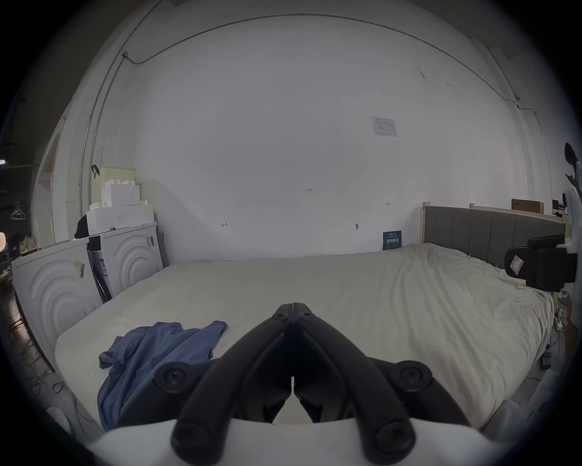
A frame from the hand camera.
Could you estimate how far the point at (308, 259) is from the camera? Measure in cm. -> about 110.7 centimeters
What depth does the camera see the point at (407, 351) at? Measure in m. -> about 0.295 meters
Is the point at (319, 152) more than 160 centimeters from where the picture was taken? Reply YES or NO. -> NO
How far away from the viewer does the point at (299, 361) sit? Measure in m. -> about 0.082 meters
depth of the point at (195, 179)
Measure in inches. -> about 46.7 inches
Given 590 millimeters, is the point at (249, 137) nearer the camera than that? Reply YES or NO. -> NO
